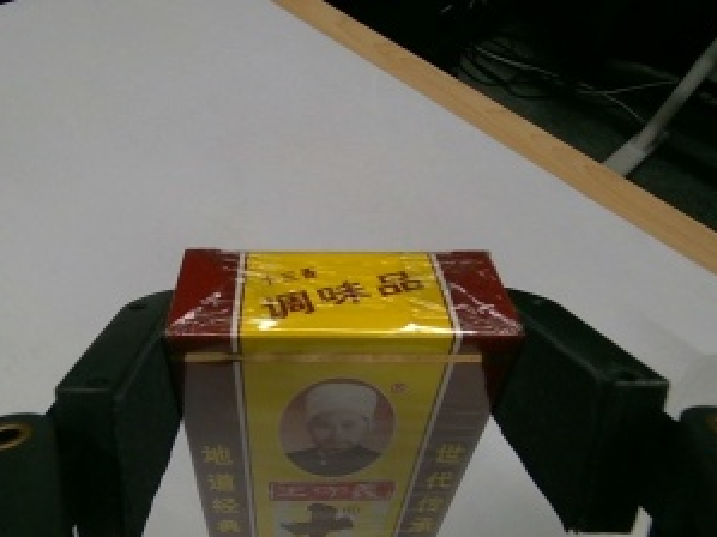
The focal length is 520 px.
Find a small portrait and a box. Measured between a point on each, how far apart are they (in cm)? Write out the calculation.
Small portrait: pixel (336, 420), depth ≈ 8.5 cm
Box: pixel (344, 351), depth ≈ 7.5 cm
Offset across the image ≈ 1.3 cm
Depth offset = 8.5 − 7.5 = 1.0 cm
Distance = √(offset across the image² + depth offset²) = √(1.3² + 1.0²) = 1.6 cm
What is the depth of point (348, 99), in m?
0.384
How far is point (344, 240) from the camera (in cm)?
30.4
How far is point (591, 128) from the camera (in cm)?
155.0
